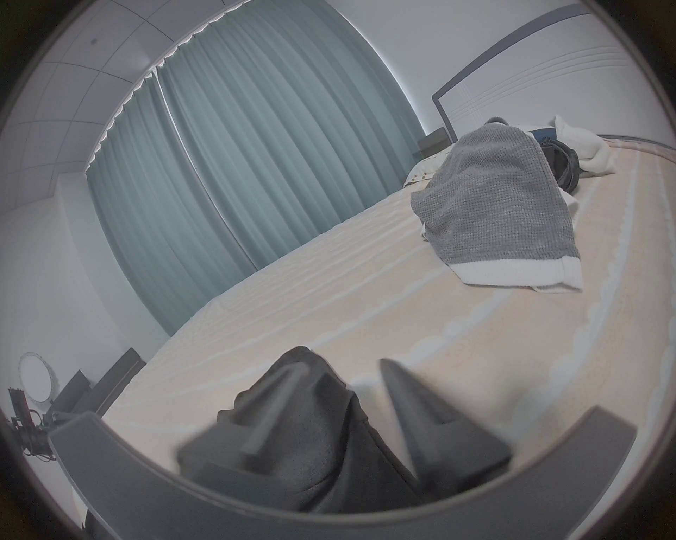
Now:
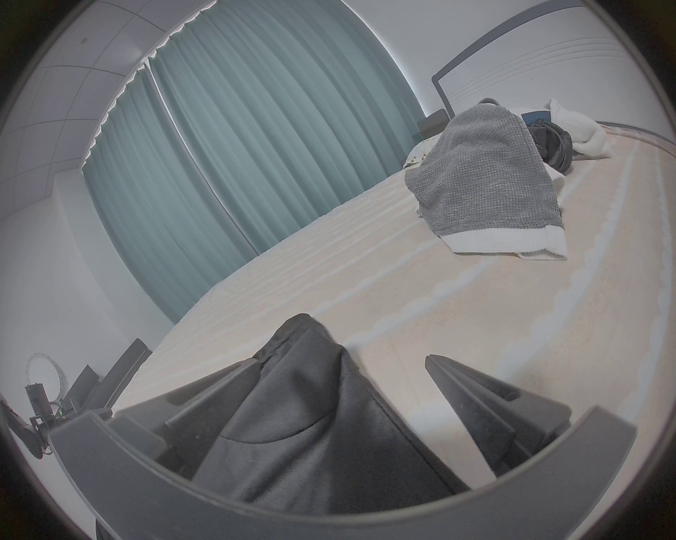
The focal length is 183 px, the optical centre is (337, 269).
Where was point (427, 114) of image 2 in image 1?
[427, 132]
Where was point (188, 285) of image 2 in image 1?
[185, 297]
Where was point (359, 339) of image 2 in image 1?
[365, 381]
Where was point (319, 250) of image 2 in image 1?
[319, 272]
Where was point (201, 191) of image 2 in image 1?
[202, 204]
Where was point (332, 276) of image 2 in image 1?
[333, 303]
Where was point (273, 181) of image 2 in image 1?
[273, 197]
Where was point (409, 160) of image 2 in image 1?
[409, 179]
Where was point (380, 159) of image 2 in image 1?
[380, 177]
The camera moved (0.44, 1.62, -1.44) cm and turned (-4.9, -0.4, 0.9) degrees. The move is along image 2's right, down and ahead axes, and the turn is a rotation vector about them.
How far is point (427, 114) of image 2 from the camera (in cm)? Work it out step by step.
Match in image 1: (427, 132)
Lens distortion: too large to triangulate
Estimated depth ~ 104.0 cm
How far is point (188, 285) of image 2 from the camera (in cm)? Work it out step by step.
Match in image 1: (185, 297)
Lens distortion: too large to triangulate
Estimated depth ~ 155.4 cm
